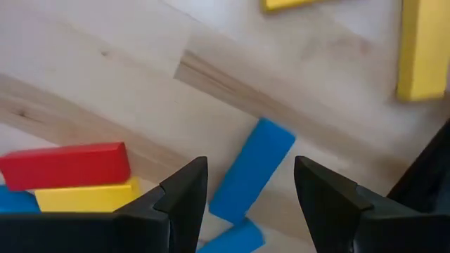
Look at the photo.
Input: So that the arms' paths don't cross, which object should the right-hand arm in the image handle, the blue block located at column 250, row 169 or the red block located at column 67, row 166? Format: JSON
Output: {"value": "the blue block"}
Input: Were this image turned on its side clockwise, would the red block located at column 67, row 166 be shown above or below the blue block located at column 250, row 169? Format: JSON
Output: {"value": "above"}
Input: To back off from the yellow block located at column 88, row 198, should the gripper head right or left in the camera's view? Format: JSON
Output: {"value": "right"}
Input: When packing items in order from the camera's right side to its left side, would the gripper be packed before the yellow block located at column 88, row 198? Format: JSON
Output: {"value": "yes"}
